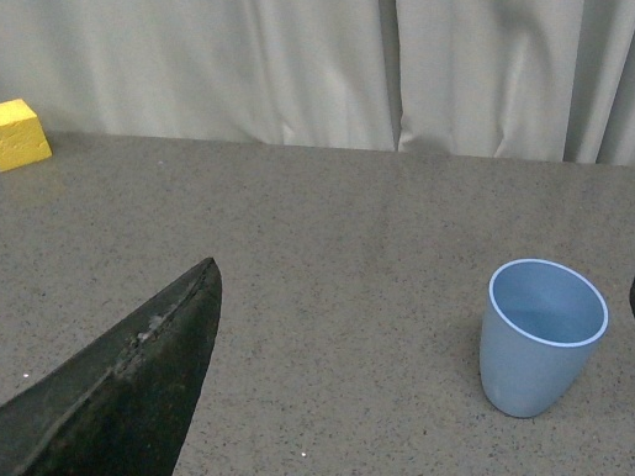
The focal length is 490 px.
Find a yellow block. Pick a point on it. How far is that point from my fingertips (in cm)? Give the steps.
Where the fingertips would meet: at (428, 276), depth ≈ 10.2 cm
Yellow block: at (15, 135), depth ≈ 59.5 cm
Ahead = object depth − fingertip depth = 59.5 − 10.2 = 49.3 cm
Right of the fingertips ≈ -45.2 cm
Down from the fingertips ≈ -8.2 cm
Distance = √(ahead² + right² + down²) = √(49.3² + (-45.2)² + (-8.2)²) = 67.4 cm
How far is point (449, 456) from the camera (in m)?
0.345
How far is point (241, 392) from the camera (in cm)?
37.1
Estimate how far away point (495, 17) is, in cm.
60.0
